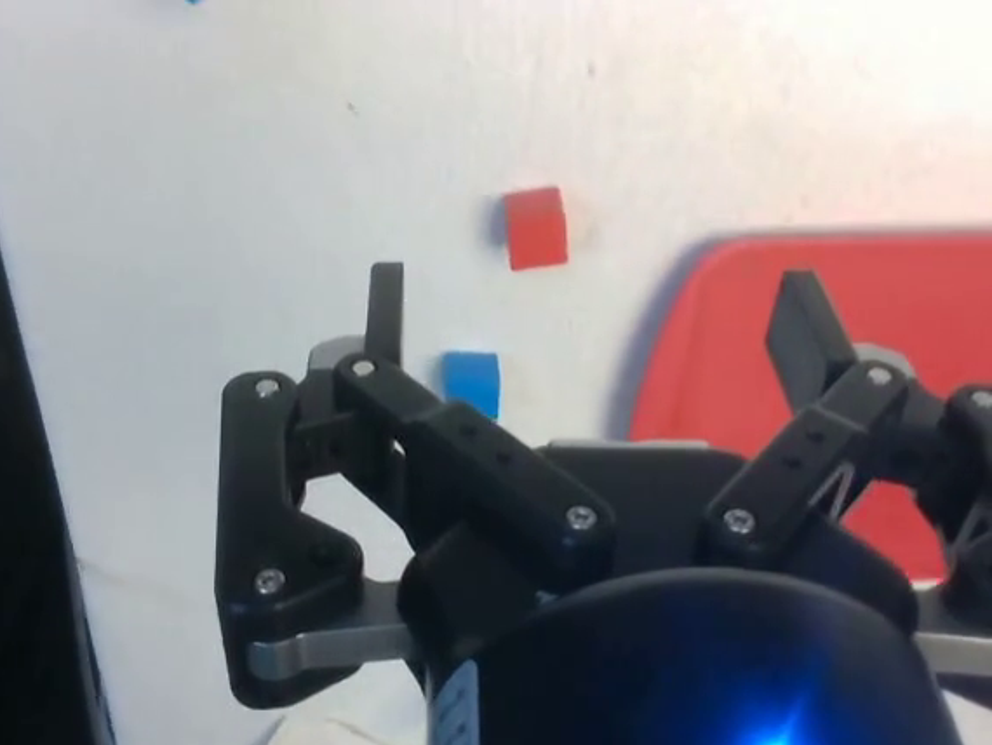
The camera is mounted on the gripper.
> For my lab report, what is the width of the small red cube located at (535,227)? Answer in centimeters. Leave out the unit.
2.9
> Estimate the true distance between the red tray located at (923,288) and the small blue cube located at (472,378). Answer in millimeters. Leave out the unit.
246
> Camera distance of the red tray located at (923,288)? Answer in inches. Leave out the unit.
22.5
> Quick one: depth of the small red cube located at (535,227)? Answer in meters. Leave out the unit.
0.516
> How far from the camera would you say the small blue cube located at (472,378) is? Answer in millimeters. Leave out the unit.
580
